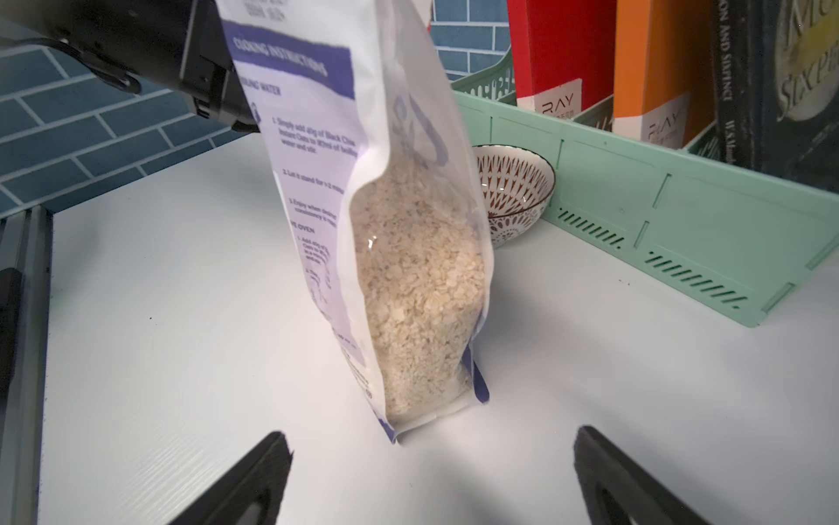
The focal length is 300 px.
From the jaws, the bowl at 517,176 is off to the right as seen in the photo.
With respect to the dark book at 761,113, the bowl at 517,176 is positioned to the left in the frame.
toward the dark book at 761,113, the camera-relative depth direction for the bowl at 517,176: closer
